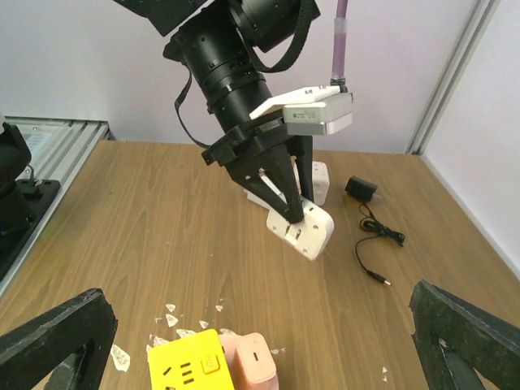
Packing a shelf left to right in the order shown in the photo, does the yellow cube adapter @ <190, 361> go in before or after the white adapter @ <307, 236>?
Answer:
before
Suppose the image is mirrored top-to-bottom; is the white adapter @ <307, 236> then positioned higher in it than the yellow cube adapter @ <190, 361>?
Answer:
no
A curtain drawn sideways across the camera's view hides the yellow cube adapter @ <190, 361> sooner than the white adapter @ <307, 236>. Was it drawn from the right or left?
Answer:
left
